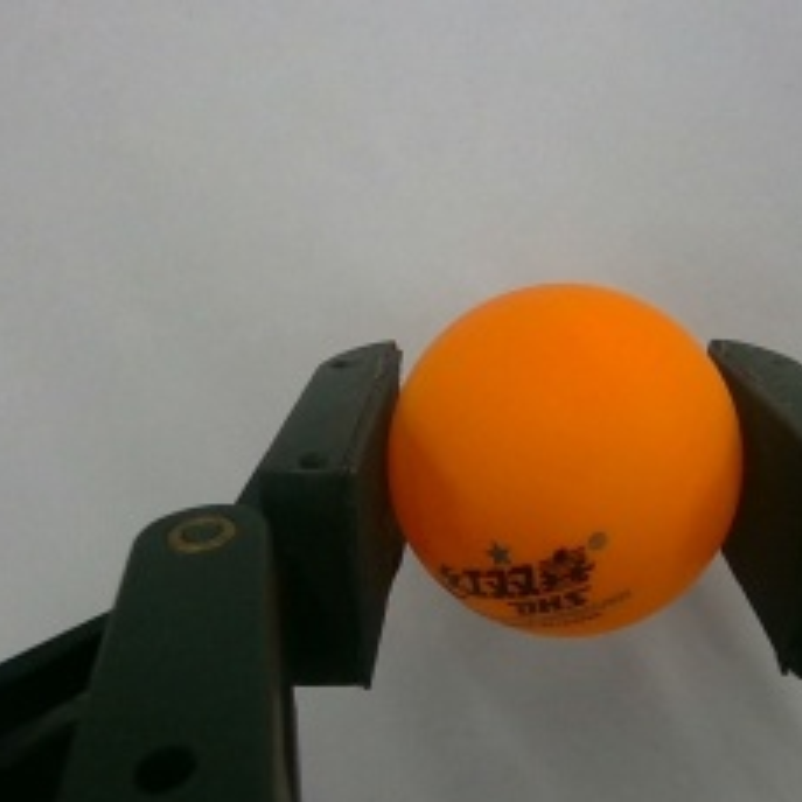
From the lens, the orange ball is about 8.2 cm away.
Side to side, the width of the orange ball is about 4.2 cm.
